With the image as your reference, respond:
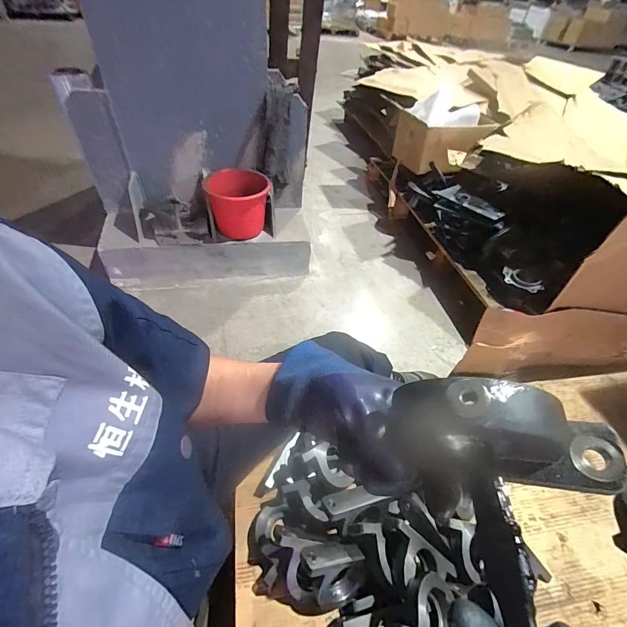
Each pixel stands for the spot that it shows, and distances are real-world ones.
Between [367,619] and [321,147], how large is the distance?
245.2 cm

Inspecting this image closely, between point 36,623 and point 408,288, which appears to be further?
point 408,288

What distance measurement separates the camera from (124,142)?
1.179m

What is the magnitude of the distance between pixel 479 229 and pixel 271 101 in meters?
0.841

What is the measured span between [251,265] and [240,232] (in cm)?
13.5

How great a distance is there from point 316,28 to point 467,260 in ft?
3.453

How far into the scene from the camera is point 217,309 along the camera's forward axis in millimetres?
1183

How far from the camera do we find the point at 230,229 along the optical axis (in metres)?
1.178

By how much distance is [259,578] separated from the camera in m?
0.558

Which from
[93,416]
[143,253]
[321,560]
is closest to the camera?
[93,416]

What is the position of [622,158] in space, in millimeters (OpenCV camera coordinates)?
(1645, -826, 1799)

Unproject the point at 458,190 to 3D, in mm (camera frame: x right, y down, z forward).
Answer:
(548, -465, 1279)

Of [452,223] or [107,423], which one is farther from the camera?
[452,223]

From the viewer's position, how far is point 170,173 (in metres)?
1.207

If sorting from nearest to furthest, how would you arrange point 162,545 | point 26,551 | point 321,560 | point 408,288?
point 26,551
point 162,545
point 321,560
point 408,288

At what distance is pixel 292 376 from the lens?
11.57 inches

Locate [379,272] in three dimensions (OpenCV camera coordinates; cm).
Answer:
(27.9, -17.3, 142.3)

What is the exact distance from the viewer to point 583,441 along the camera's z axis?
204 mm

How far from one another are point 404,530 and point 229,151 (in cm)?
119.5

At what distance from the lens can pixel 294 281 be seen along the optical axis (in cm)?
133.2

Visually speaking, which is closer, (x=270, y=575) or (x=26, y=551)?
(x=26, y=551)

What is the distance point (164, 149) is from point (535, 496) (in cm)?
146.2

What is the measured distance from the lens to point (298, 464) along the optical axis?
2.182 feet
